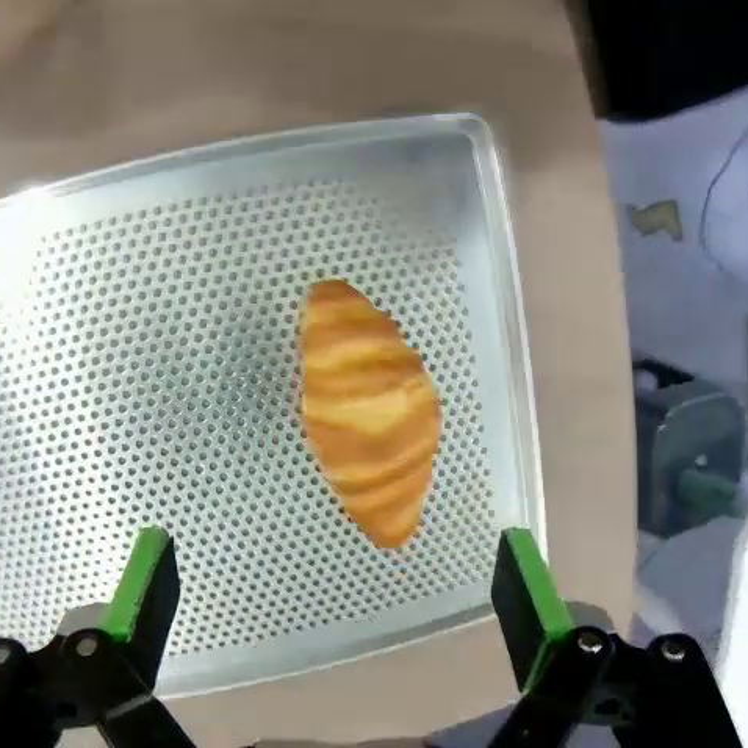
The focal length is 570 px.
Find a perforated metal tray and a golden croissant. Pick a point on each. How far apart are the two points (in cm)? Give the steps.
Perforated metal tray: pixel (66, 341), depth ≈ 28.0 cm
Golden croissant: pixel (370, 409), depth ≈ 26.0 cm
Offset across the image ≈ 16.4 cm
Depth offset = 28.0 − 26.0 = 2.0 cm
Straight-line distance = √(offset across the image² + depth offset²) = √(16.4² + 2.0²) = 16.5 cm
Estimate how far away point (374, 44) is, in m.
0.278
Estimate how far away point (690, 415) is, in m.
0.892
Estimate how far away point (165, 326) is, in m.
0.286
